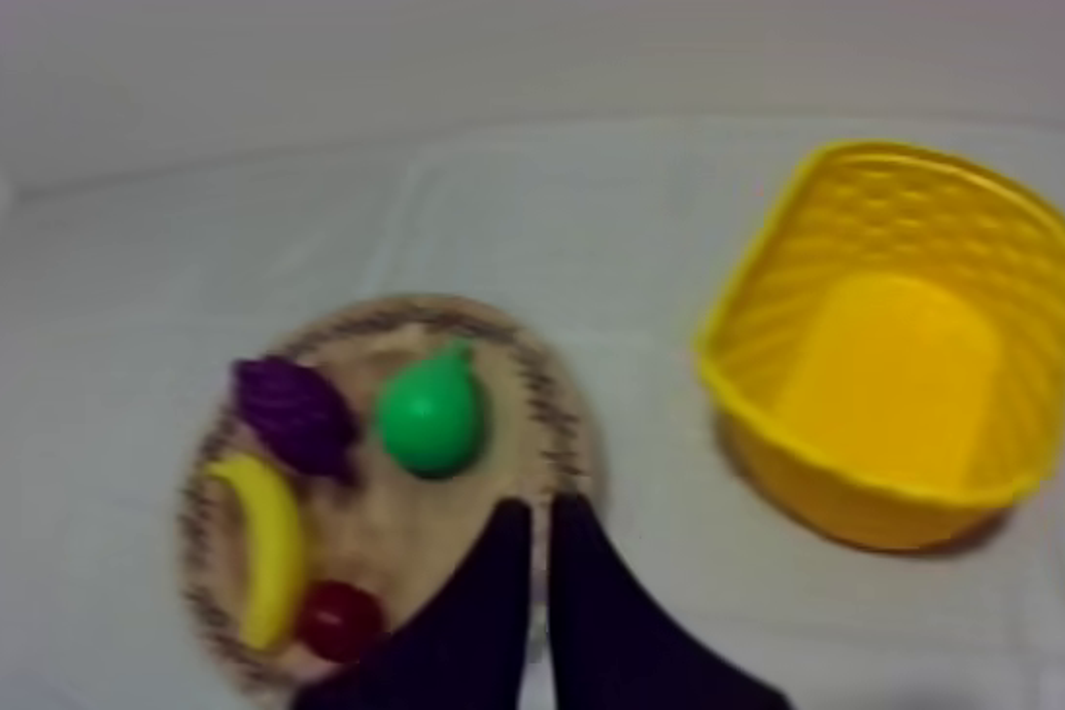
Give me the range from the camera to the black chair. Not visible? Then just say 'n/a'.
n/a

